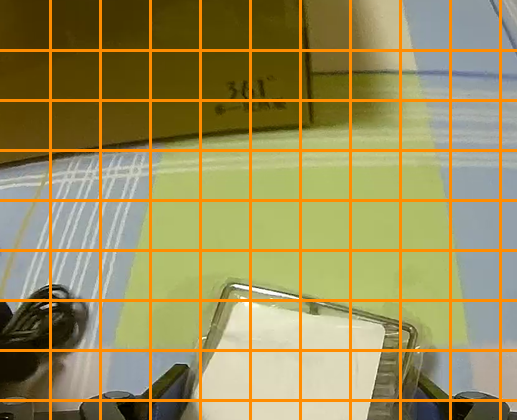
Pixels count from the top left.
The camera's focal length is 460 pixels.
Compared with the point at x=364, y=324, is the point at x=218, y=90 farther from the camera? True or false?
true

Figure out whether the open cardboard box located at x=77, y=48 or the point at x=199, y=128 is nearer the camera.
the open cardboard box located at x=77, y=48

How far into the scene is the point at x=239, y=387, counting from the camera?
12.1 centimeters

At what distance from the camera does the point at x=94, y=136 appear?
25.3 centimeters

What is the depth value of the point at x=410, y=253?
19.4 centimeters

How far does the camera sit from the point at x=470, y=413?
8.2 centimeters

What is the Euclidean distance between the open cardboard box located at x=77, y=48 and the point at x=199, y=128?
8.0 centimeters

